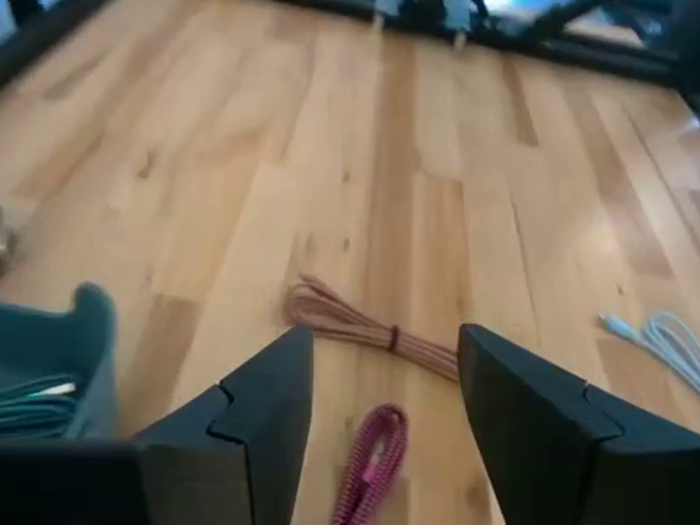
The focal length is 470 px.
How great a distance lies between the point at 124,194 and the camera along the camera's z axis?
33.9cm

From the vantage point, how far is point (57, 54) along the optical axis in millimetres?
441

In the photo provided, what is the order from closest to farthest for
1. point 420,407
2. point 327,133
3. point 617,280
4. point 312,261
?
point 420,407 < point 312,261 < point 617,280 < point 327,133

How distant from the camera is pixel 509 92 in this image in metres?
0.545

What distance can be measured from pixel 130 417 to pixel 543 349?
0.253 m

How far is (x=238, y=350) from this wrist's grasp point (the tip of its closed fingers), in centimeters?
18.4

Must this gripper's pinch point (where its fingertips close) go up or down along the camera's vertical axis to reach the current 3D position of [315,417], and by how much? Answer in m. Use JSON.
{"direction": "down", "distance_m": 0.065}

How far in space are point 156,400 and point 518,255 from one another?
0.275 m

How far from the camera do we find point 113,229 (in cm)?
31.7

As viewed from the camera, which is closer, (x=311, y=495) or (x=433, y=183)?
(x=311, y=495)

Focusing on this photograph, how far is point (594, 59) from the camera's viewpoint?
61.9 centimetres

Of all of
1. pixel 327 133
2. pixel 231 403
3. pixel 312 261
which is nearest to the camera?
pixel 231 403

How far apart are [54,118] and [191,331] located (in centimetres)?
24.0

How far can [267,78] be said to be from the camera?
0.476m

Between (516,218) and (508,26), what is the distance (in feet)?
1.131

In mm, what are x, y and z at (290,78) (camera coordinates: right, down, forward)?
(-60, -189, 484)

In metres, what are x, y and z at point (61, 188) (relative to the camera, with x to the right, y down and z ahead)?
(-0.205, -0.052, 0.333)

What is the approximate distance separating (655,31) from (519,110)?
0.310 m

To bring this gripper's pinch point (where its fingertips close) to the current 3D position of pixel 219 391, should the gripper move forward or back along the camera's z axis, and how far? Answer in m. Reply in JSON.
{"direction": "back", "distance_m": 0.038}

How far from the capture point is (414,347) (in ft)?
0.956

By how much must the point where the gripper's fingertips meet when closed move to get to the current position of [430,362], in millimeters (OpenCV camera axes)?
(40, 41, 178)

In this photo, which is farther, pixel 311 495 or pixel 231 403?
pixel 311 495

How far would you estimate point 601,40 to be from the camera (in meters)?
0.653

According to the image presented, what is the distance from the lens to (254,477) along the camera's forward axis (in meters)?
0.061

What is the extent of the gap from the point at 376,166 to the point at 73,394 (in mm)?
285

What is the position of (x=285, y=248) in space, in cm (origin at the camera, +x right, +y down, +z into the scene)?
(-4.6, -1.0, 33.3)
